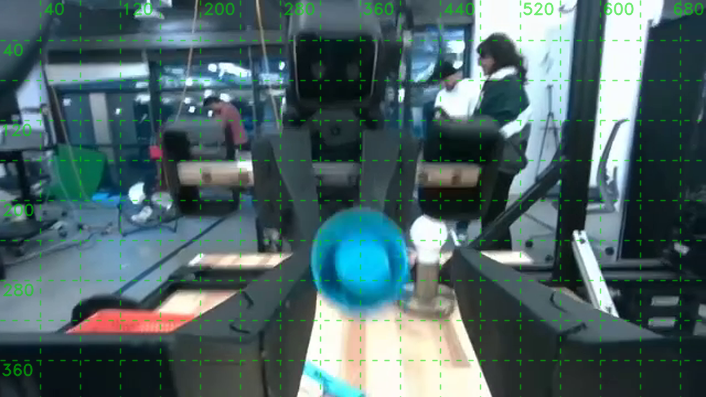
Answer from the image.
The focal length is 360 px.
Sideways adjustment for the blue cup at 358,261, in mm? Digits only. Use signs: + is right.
-9

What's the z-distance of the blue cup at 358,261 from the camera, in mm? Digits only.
93

